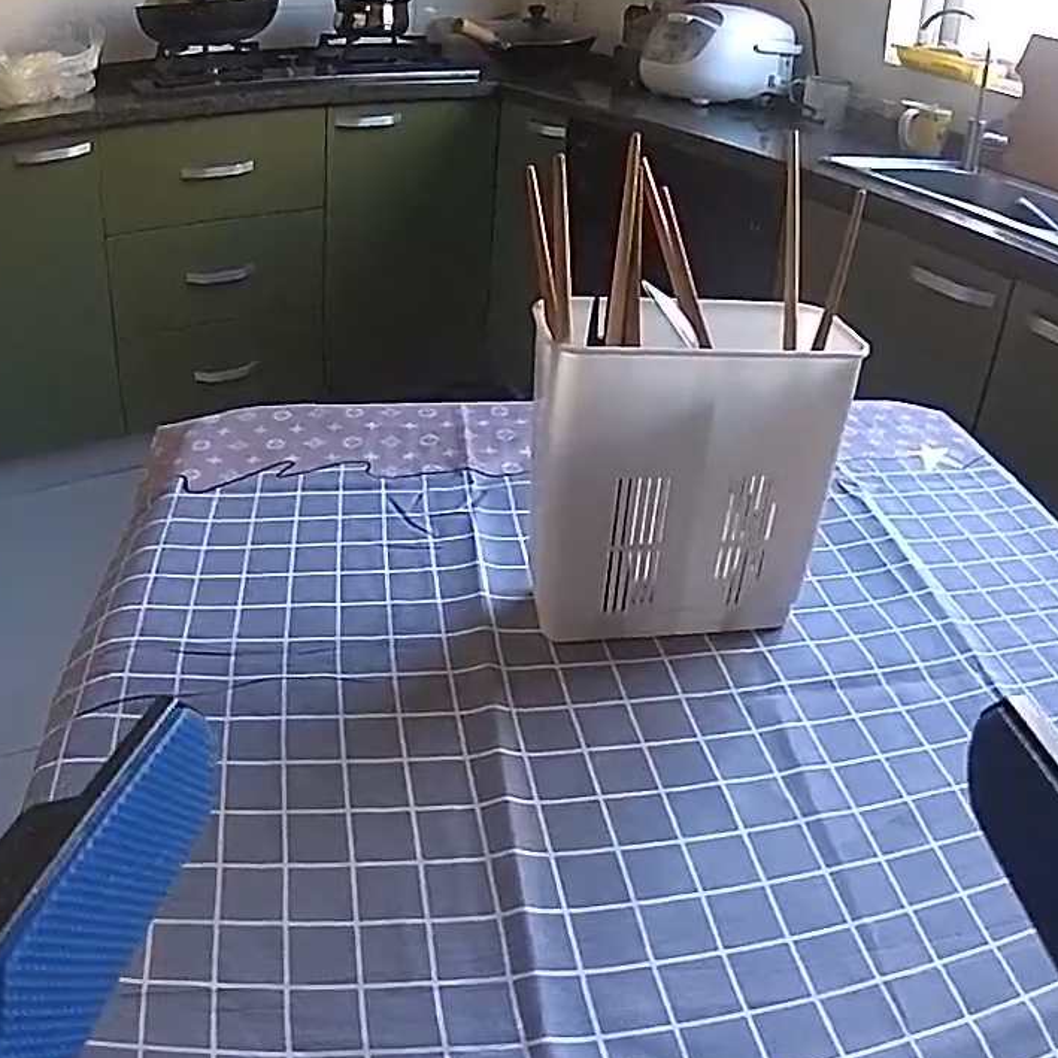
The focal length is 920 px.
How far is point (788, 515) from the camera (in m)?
0.43
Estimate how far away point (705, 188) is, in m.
1.43
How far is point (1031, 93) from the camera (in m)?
1.41
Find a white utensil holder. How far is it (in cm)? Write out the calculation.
Location: (696, 479)
Edge pixels: (531, 469), (831, 472)
Size in the image = sqrt((831 - 531)^2 + (472 - 469)^2) = 300 px
True size: about 13.9 cm
Distance = focal length * true size / size in the image = 920 * 13.9 / 300 = 42.6 cm
